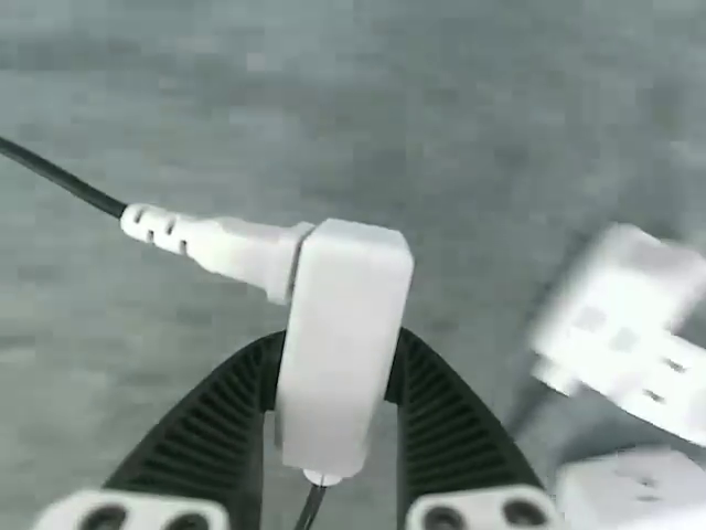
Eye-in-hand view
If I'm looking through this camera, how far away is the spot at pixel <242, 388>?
Close to 104 millimeters.
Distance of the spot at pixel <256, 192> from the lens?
Estimated at 164 millimeters.
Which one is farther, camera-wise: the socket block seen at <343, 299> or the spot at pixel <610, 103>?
The spot at pixel <610, 103>, by depth.
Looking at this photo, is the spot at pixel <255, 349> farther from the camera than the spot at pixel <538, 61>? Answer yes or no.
no
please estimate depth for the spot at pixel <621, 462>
184 millimeters, roughly.
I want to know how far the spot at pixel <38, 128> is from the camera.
Roughly 155 millimeters.
